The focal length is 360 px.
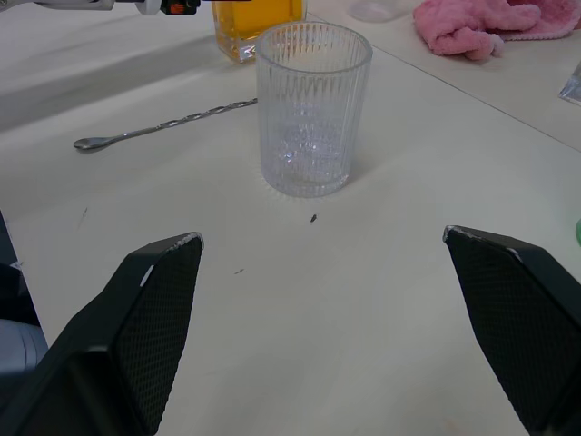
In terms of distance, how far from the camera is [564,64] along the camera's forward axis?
40.1 centimetres

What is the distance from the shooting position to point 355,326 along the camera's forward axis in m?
0.191

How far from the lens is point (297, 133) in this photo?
218mm

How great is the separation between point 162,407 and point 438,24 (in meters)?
0.450

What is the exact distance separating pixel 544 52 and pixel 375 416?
1.520 ft

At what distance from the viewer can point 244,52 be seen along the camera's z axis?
14.77 inches

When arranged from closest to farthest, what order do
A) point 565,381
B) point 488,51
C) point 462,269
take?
point 565,381 < point 462,269 < point 488,51

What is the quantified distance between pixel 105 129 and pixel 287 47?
169 millimetres

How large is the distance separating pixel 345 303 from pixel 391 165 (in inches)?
5.00

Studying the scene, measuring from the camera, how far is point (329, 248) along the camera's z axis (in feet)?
0.739

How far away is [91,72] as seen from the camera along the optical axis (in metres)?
0.354

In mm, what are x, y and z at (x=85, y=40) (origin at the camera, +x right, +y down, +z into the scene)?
(-233, -195, 397)

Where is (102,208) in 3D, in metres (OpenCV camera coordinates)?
(-0.128, -0.004, 0.239)

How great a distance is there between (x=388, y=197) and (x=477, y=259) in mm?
172

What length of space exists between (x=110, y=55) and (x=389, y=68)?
11.76 inches

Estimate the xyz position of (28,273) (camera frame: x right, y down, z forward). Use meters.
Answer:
(-0.152, 0.035, 0.203)

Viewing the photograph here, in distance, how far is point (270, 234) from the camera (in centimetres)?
23.1

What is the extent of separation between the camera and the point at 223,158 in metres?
0.278

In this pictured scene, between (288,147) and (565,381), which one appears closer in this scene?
(565,381)

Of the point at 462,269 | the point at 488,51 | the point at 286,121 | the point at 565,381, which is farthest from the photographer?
the point at 488,51

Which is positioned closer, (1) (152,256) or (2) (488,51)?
(1) (152,256)

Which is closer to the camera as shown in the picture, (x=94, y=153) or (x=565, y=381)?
(x=565, y=381)

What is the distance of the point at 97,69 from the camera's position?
357 millimetres
